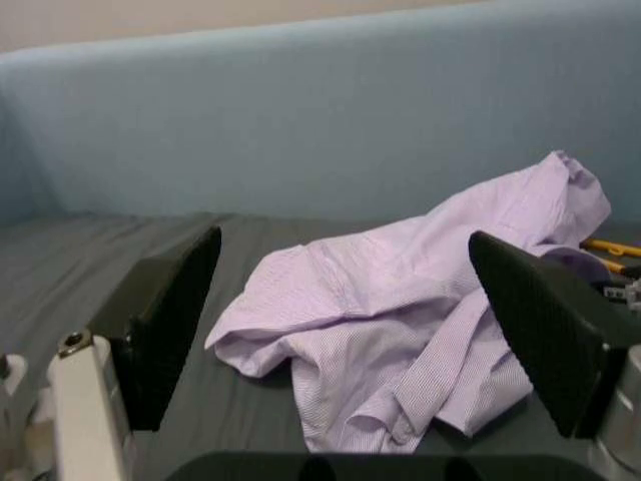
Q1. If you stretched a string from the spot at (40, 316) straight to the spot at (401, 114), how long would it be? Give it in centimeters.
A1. A straight line from the spot at (40, 316) to the spot at (401, 114) would be 77.1 cm long.

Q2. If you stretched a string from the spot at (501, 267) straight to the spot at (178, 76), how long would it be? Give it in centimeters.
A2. A straight line from the spot at (501, 267) to the spot at (178, 76) would be 91.6 cm long.

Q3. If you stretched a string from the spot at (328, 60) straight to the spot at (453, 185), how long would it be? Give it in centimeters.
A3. A straight line from the spot at (328, 60) to the spot at (453, 185) would be 38.5 cm long.

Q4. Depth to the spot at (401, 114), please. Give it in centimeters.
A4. The z-distance from the camera to the spot at (401, 114) is 78.6 cm.

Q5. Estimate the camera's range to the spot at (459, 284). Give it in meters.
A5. The spot at (459, 284) appears at a camera distance of 0.448 m.

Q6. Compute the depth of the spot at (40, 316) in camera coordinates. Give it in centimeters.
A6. The range from the camera to the spot at (40, 316) is 51.9 cm.

